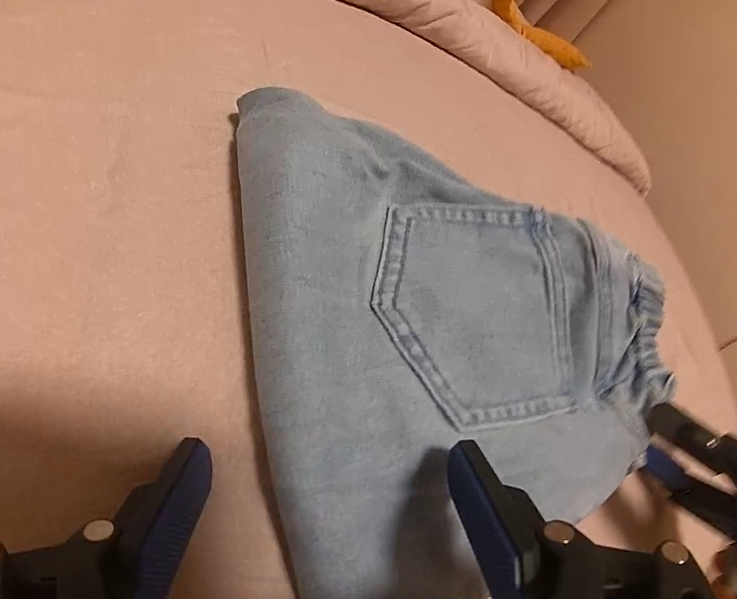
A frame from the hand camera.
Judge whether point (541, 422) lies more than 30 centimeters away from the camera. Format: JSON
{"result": false}
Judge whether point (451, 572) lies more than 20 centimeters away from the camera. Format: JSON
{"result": false}
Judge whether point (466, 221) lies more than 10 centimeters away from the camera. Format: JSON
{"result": true}
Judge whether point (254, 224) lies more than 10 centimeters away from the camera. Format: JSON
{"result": true}
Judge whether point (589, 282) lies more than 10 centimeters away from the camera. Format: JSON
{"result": true}
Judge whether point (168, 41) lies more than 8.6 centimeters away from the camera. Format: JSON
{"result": true}
